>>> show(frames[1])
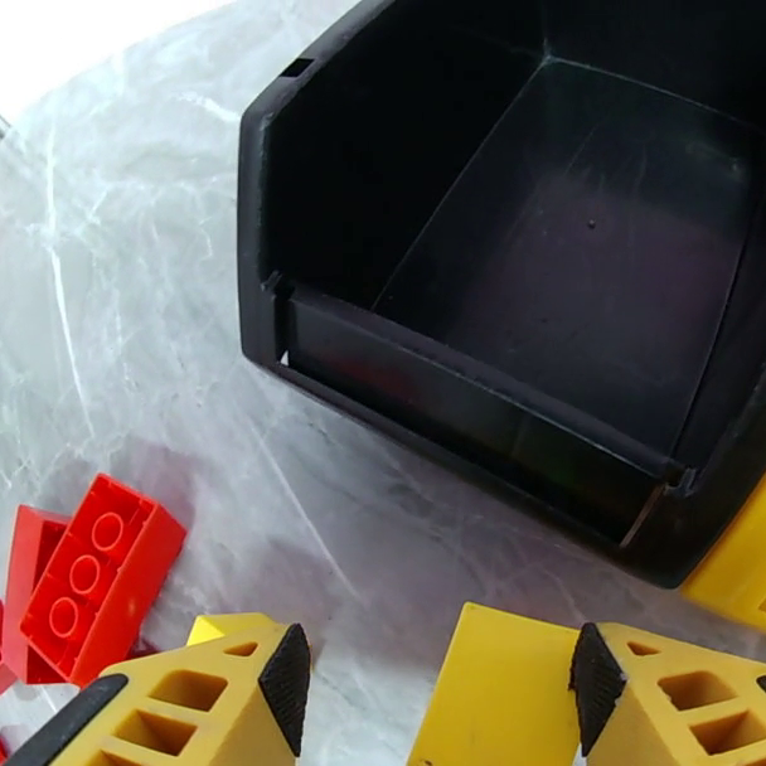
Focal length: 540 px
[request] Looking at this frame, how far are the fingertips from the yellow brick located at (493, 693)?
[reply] 1.6 centimetres.
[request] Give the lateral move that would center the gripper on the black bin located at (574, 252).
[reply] Right: 4.0 centimetres.
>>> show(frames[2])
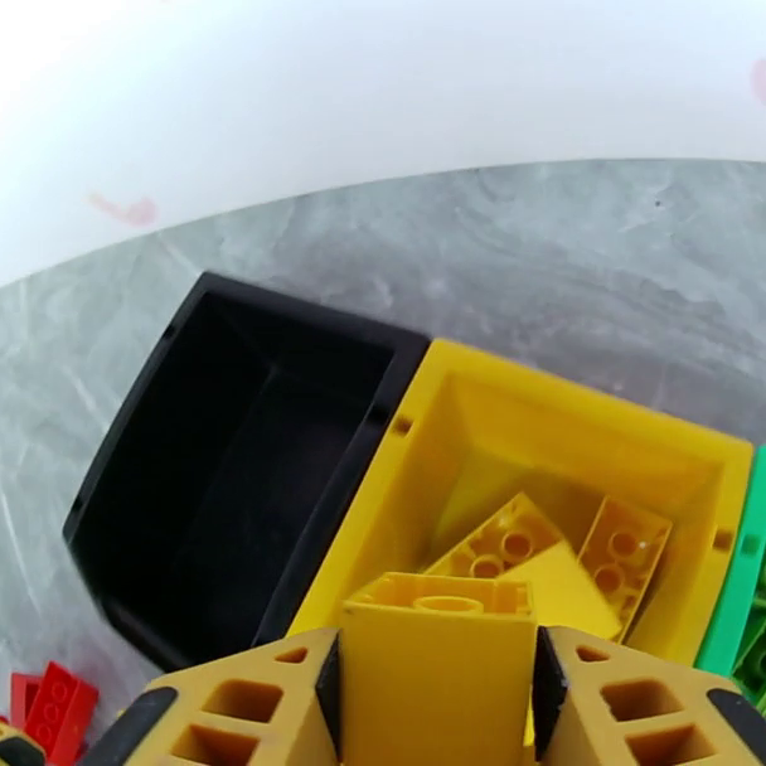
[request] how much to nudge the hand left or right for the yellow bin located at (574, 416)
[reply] Right: 4.4 centimetres.
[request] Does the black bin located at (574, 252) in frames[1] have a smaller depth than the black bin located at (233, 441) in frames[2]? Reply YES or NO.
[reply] YES.
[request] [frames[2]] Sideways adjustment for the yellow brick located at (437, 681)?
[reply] Left: 0.2 centimetres.
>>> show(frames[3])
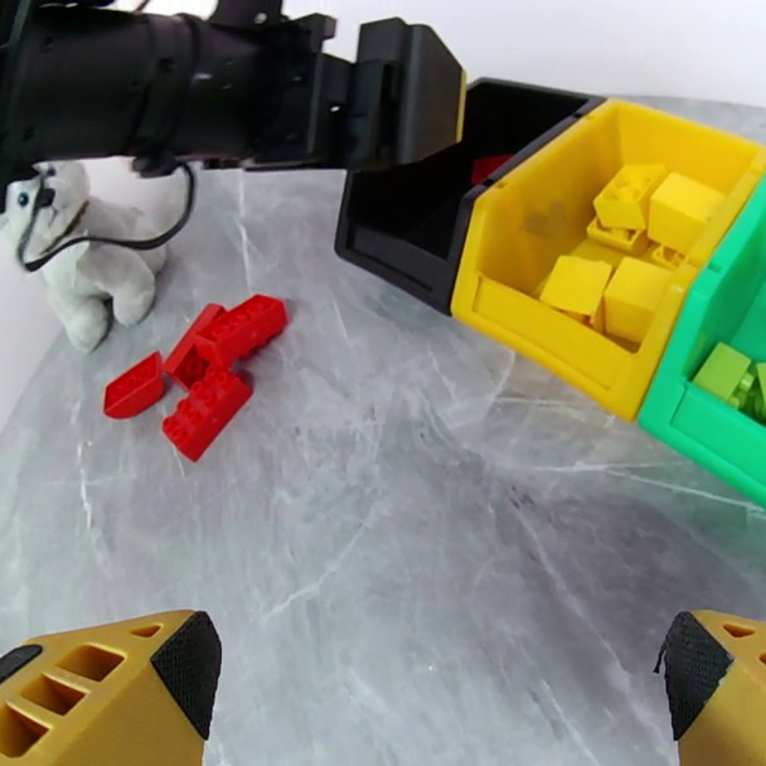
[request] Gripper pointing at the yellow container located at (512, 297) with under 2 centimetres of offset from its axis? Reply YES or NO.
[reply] NO.
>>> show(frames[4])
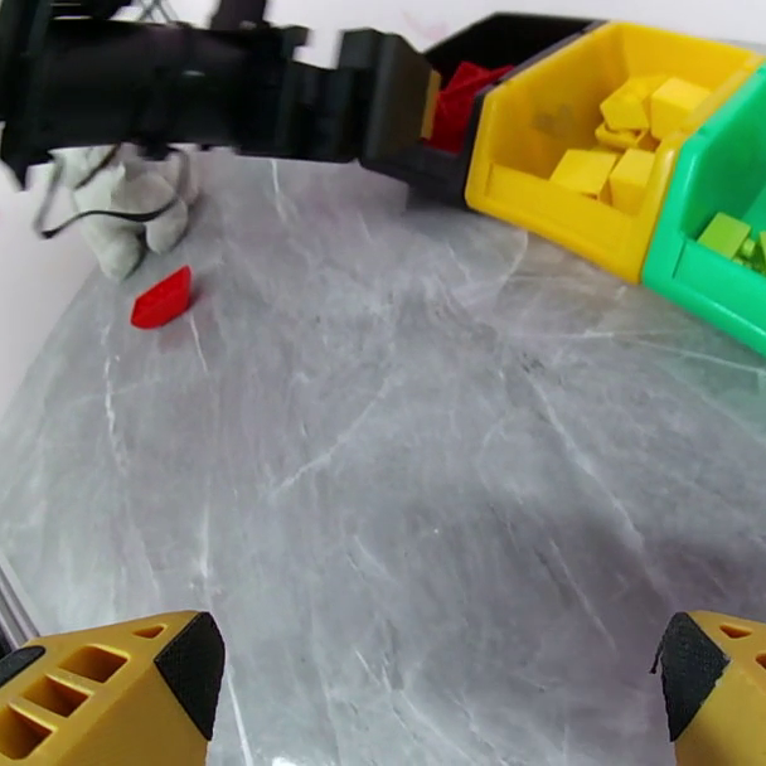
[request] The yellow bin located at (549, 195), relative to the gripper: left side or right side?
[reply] Right.
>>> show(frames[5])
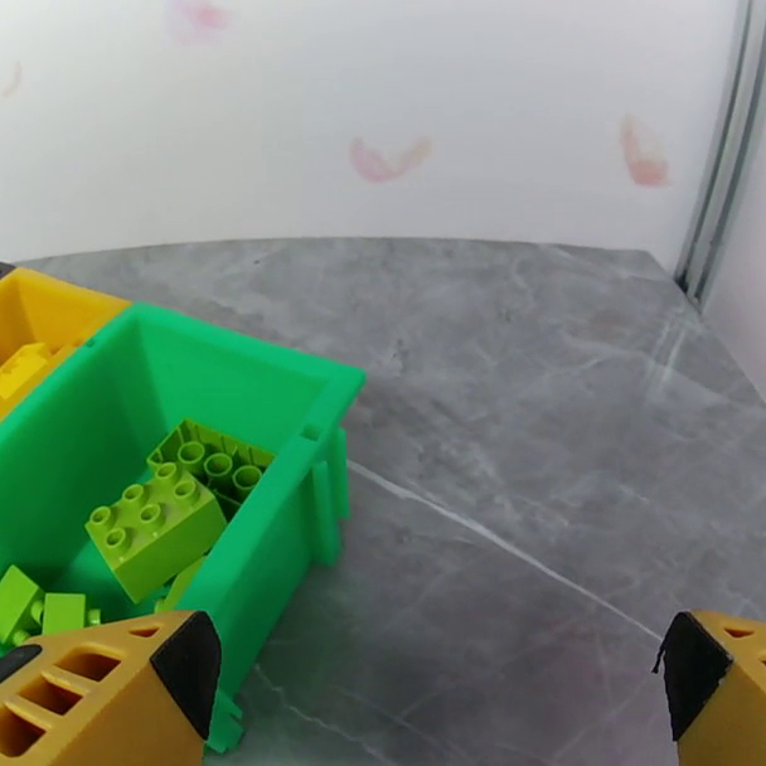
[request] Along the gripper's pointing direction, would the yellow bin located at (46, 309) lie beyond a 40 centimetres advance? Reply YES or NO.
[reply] NO.
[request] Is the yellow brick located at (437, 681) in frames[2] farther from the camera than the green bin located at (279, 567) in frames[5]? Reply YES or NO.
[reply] NO.
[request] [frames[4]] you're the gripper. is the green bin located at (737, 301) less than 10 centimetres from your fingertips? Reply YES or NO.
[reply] NO.
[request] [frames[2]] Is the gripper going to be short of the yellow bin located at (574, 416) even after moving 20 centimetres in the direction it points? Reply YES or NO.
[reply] NO.
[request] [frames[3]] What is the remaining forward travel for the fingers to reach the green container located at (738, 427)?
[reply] 10.4 centimetres.
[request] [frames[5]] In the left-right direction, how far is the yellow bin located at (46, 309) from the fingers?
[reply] Left: 21.7 centimetres.
